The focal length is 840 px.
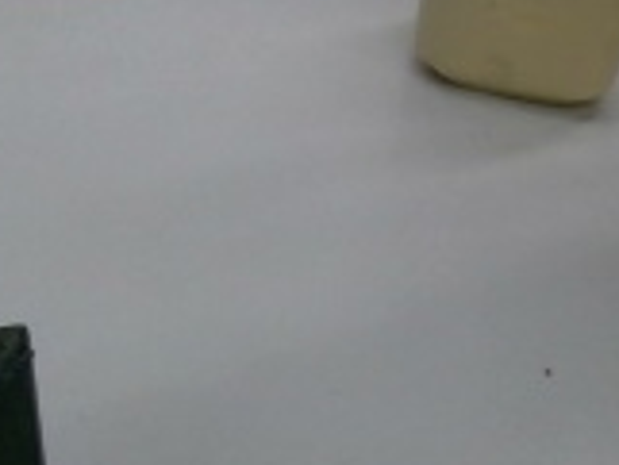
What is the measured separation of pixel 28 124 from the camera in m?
0.292

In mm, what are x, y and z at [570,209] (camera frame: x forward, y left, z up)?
(283, -89, 8)

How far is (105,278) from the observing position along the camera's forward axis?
0.235 metres

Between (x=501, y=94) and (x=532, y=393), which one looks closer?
(x=532, y=393)

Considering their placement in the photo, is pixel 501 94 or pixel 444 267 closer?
pixel 444 267

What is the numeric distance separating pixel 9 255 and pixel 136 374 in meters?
0.060

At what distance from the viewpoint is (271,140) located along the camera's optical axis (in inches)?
11.81

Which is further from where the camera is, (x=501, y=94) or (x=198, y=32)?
(x=198, y=32)

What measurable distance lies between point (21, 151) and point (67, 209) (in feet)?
0.119

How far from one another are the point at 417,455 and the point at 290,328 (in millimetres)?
51

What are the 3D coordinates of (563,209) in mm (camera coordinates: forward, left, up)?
(283, -86, 8)

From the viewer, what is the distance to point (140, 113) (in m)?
0.305

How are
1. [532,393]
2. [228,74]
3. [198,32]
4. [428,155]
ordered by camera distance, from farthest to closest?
[198,32] > [228,74] > [428,155] > [532,393]

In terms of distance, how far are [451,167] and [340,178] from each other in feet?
0.138

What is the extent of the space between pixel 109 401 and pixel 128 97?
0.145 metres

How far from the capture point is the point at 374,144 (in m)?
0.303

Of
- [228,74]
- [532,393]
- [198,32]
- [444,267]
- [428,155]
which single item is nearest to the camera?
[532,393]

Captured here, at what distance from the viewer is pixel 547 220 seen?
276mm

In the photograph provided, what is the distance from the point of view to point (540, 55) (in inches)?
12.55

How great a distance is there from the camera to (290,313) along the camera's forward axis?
231 mm

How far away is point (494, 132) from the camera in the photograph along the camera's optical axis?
31.8 centimetres

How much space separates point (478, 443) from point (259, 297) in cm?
7.3

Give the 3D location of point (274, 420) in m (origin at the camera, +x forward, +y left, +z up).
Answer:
(0.200, 0.008, -0.046)
